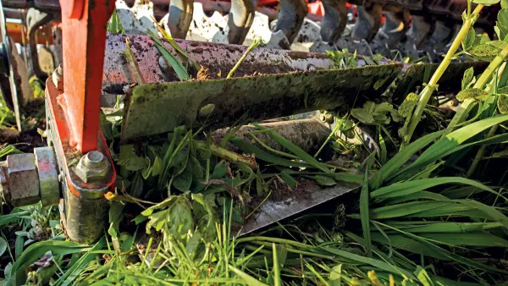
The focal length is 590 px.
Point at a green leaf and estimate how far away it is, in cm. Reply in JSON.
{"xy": [422, 185], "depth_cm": 55.5}
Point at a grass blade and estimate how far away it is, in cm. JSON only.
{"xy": [366, 214], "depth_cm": 55.6}
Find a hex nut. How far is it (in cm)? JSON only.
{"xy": [47, 175], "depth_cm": 49.5}
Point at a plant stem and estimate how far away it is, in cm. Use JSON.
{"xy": [440, 72], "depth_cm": 62.5}
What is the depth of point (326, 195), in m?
0.59
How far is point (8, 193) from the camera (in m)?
0.49
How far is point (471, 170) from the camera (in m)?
0.65
